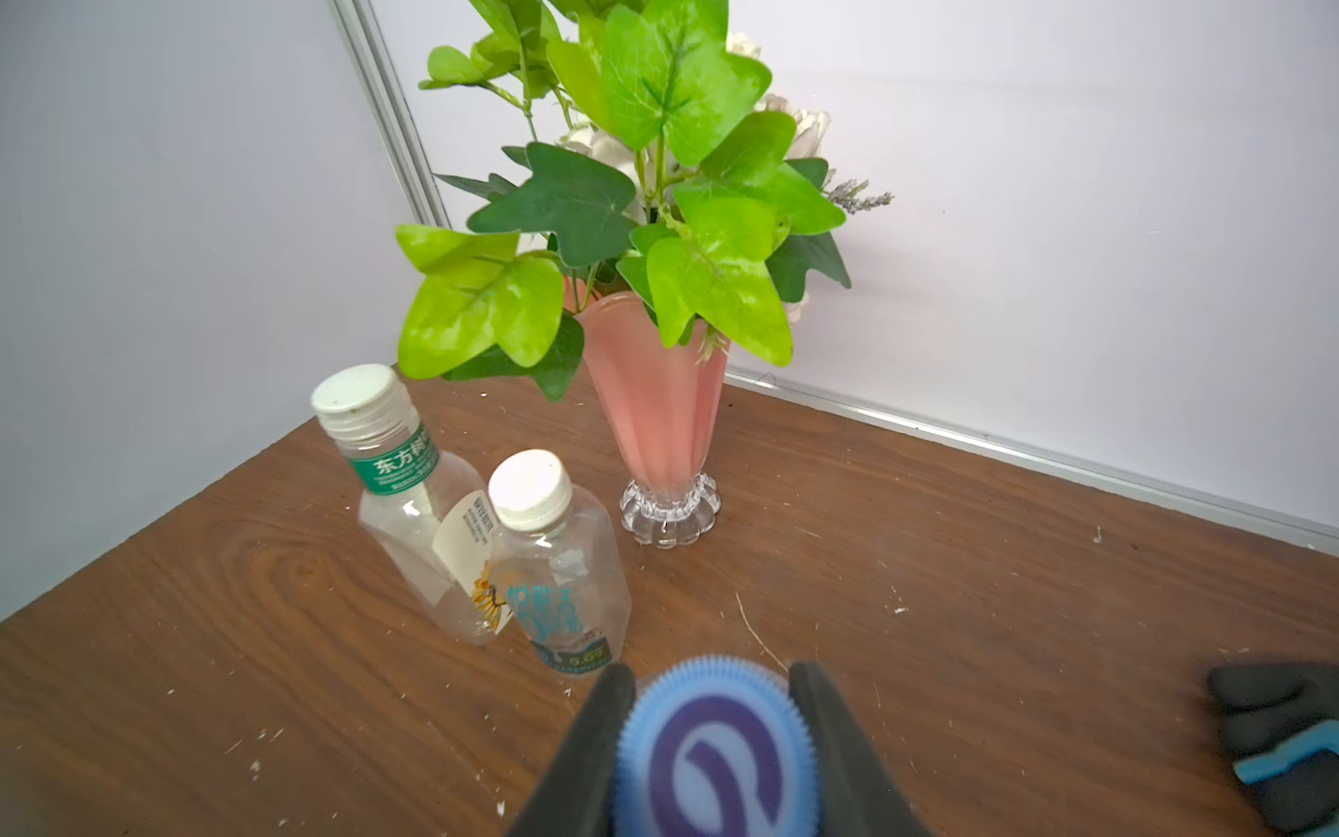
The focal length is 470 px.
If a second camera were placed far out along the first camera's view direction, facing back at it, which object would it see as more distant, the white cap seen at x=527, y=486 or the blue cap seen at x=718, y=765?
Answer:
The blue cap.
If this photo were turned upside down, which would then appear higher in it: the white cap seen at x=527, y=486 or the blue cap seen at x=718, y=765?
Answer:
The blue cap.
